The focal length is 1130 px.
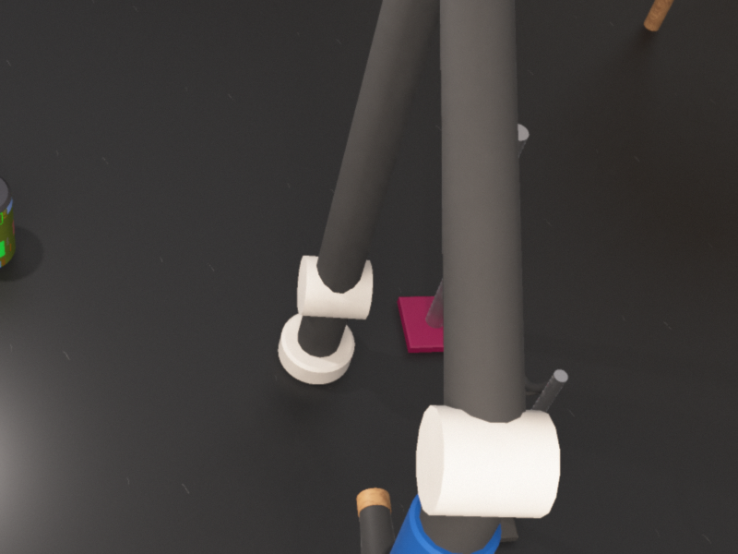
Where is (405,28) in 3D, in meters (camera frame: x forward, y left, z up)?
(0.996, -0.032, 0.219)

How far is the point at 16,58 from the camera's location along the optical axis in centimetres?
161.6

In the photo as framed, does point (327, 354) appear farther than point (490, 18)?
Yes

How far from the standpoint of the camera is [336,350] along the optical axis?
1383 mm

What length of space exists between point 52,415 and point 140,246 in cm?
26.8

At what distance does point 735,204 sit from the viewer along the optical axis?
1.74 metres

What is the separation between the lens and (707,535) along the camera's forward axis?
1377 millimetres

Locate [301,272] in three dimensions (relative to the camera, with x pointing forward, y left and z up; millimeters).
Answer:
(1313, 79, 5)

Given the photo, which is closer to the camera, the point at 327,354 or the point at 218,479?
the point at 218,479

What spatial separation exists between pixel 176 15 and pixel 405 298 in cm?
60.6

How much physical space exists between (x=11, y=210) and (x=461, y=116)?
757 millimetres

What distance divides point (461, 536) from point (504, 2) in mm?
368

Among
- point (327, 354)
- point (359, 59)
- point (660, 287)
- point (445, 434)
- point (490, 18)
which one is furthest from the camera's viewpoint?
point (359, 59)

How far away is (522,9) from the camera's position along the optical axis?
1.92 meters

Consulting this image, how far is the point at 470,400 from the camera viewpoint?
28.51 inches

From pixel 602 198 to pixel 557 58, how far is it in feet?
0.98

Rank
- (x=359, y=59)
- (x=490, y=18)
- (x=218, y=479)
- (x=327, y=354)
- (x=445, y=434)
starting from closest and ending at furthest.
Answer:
(x=445, y=434)
(x=490, y=18)
(x=218, y=479)
(x=327, y=354)
(x=359, y=59)

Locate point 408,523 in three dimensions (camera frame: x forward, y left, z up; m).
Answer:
(0.785, -0.027, -0.170)

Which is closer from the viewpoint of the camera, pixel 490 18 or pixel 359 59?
pixel 490 18

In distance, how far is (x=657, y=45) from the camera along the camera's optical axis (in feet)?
6.35

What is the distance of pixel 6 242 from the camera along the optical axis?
1372 millimetres

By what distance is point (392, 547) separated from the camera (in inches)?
32.58

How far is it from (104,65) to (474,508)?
3.700ft
